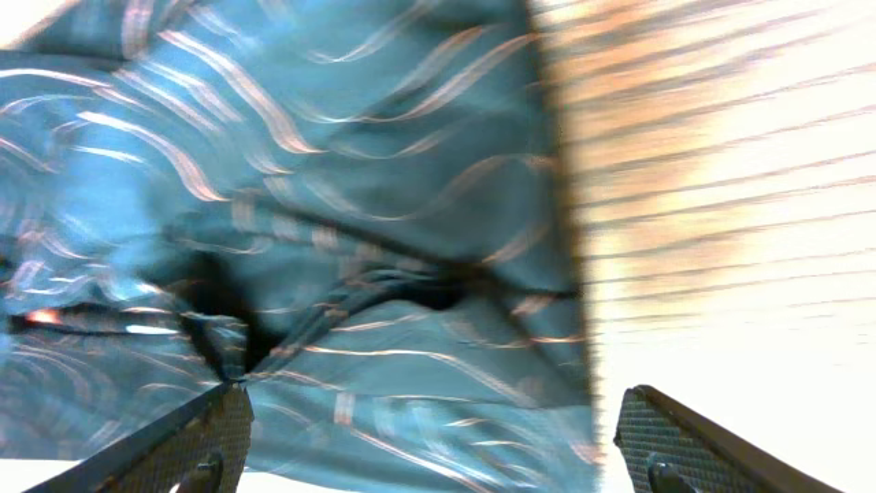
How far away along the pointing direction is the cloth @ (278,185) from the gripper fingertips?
About 8.4 centimeters, forward only.
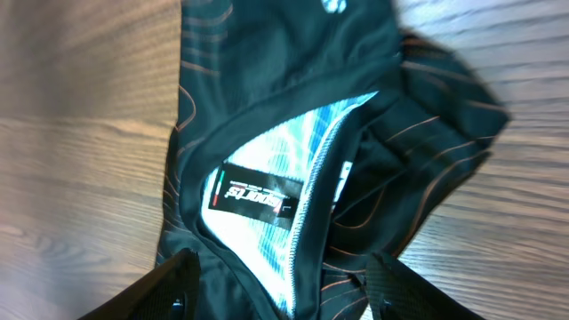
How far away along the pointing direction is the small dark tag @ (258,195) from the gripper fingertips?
About 8.7 centimeters, forward only.
